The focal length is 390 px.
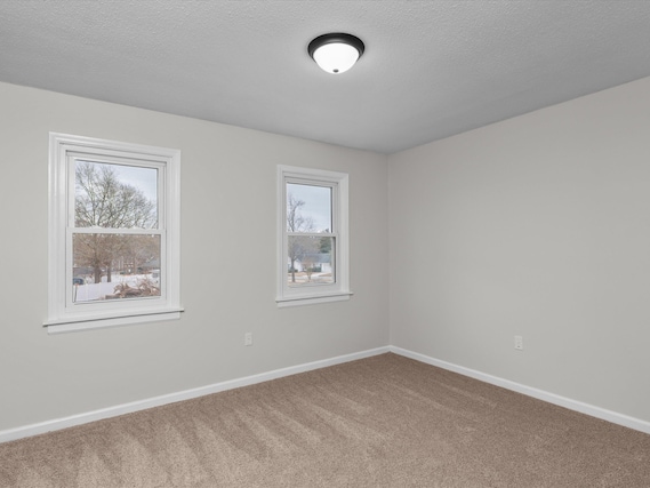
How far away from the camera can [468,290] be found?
388 centimetres

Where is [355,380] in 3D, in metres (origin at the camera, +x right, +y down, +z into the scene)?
(0.29, 1.29, 3.76)

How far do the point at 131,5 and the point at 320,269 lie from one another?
3.01m

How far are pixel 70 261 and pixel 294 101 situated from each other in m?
2.05

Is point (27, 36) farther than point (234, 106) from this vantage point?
No

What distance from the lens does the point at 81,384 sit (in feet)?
9.40

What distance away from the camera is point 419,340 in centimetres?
439

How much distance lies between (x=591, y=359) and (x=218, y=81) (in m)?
3.36

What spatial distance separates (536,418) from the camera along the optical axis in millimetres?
2894

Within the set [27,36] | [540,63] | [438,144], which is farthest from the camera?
[438,144]

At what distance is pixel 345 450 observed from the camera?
2.47m

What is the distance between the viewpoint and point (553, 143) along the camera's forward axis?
10.5ft

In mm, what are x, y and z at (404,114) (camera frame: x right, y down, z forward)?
(678, -1094, 3359)

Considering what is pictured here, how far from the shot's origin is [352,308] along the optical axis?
442 centimetres

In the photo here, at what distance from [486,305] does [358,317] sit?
1.38m

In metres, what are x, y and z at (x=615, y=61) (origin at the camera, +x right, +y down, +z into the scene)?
(1.76, -1.11, 2.42)

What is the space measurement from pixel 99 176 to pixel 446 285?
3.32 meters

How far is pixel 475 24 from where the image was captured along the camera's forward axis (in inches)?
79.4

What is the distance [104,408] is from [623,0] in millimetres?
3993

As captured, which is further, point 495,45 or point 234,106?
point 234,106

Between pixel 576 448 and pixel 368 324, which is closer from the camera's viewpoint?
pixel 576 448

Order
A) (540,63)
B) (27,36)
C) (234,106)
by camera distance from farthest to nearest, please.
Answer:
(234,106)
(540,63)
(27,36)

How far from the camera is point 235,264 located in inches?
142
